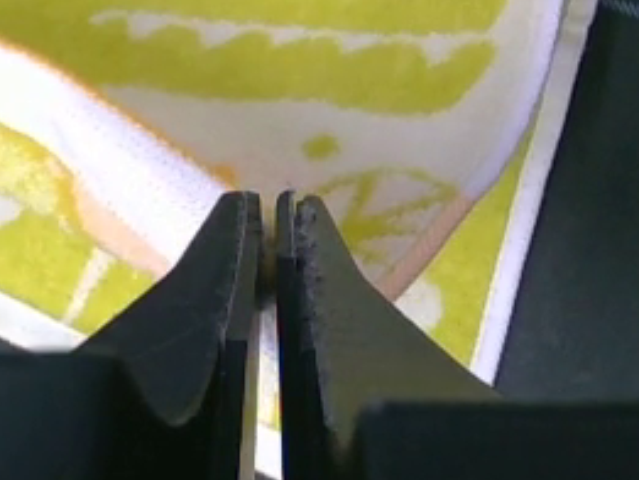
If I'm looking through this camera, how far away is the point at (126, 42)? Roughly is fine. 27 centimeters
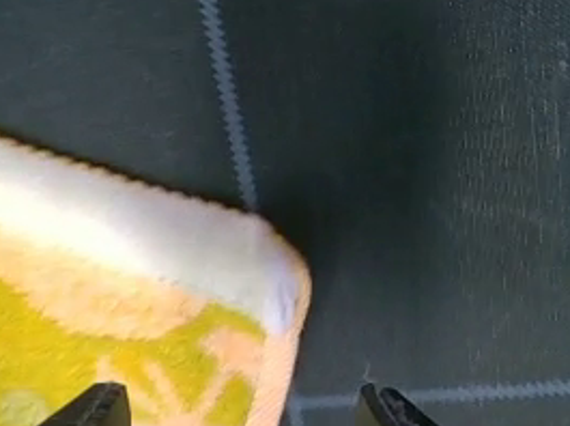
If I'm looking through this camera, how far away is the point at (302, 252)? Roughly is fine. 18 centimeters
